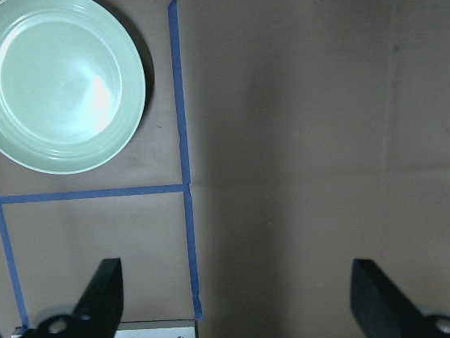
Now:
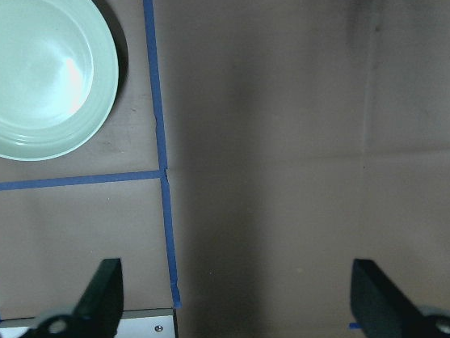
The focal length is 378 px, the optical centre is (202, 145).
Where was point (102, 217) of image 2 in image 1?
[127, 229]
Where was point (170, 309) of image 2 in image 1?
[192, 320]
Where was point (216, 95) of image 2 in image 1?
[237, 113]
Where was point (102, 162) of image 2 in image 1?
[128, 175]
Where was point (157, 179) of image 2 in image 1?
[181, 193]
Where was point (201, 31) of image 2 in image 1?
[224, 52]
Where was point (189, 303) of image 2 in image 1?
[210, 315]
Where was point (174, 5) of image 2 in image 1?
[199, 27]
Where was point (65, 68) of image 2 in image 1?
[96, 87]
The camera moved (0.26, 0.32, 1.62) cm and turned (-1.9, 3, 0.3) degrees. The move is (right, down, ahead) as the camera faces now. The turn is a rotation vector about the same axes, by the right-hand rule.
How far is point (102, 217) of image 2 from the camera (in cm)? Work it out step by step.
Match in image 1: (127, 229)
Lens distortion: small
With the camera's turn undone = (127, 229) rotated by (1.9, -3, -0.3) degrees = (107, 217)
Parallax in x = 107 − 102 = 5 px, too small to triangulate
Estimated depth ≈ 46.4 cm
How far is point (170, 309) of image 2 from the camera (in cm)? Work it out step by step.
Match in image 1: (192, 320)
Lens distortion: small
With the camera's turn undone = (192, 320) rotated by (1.9, -3, -0.3) degrees = (173, 306)
Parallax in x = 173 − 170 = 3 px, too small to triangulate
Estimated depth ≈ 51.1 cm
